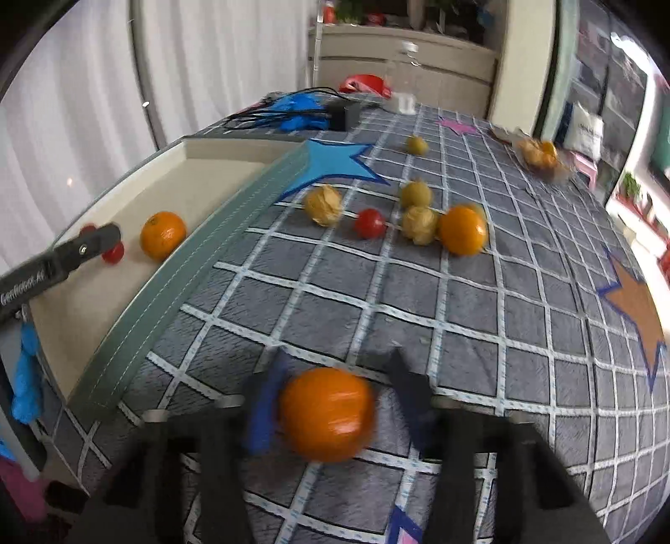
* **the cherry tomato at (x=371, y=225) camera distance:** 17 cm
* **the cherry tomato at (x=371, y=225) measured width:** 2 cm
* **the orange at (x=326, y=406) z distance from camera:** 8 cm
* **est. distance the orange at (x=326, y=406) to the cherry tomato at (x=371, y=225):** 12 cm
